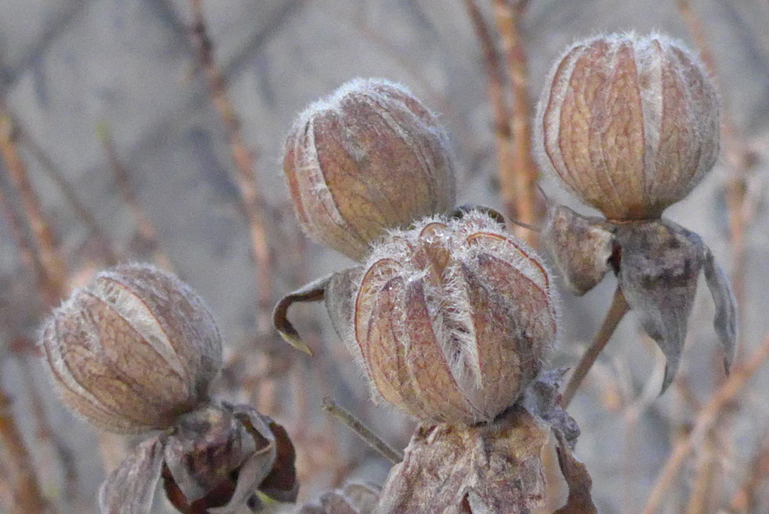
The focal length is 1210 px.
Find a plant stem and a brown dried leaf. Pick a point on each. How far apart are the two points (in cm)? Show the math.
Plant stem: at (596, 345), depth ≈ 15.0 cm
Brown dried leaf: at (661, 282), depth ≈ 14.7 cm
Difference in the image plane ≈ 1.1 cm
Depth difference = 15.0 - 14.7 = 0.3 cm
Straight-line distance = sqrt(difference in the image plane^2 + depth difference^2) = sqrt(1.1^2 + 0.3^2) = 1.1 cm
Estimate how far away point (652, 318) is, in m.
0.14
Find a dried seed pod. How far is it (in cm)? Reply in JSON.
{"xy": [453, 319], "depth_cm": 13.3}
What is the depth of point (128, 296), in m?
0.16
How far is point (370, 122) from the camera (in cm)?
15.1
